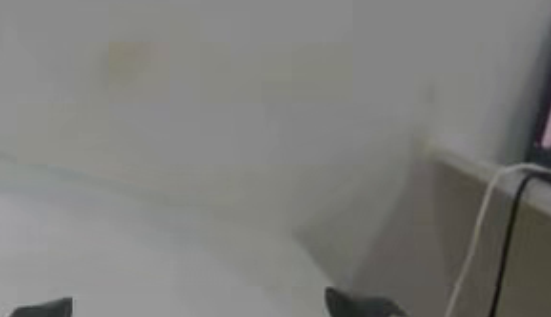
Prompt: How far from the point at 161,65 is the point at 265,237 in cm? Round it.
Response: 23 cm.

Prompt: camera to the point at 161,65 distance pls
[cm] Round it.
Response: 70 cm.

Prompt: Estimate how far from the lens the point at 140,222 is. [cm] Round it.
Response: 63 cm.

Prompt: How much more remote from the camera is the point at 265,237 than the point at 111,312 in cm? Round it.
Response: 33 cm.

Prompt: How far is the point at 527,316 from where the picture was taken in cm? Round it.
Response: 90 cm.

